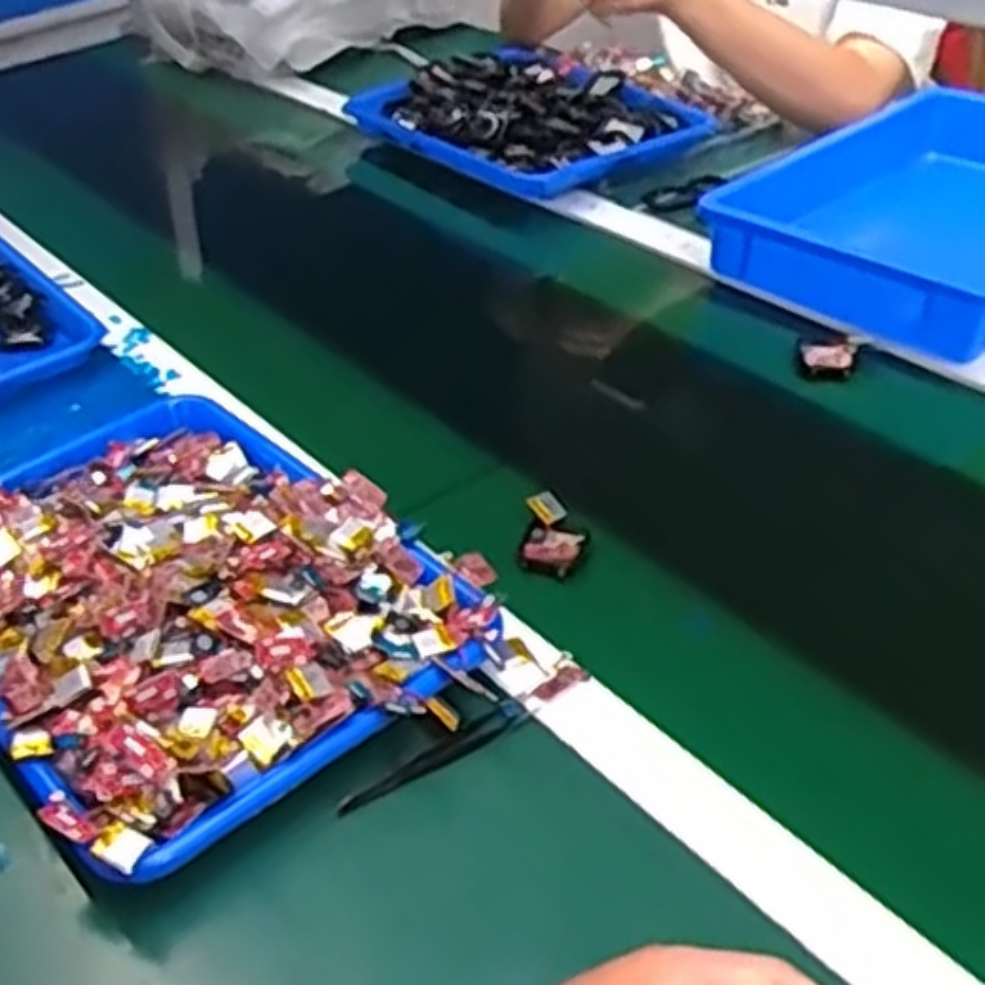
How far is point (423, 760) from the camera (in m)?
0.599
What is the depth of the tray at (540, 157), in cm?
124.2
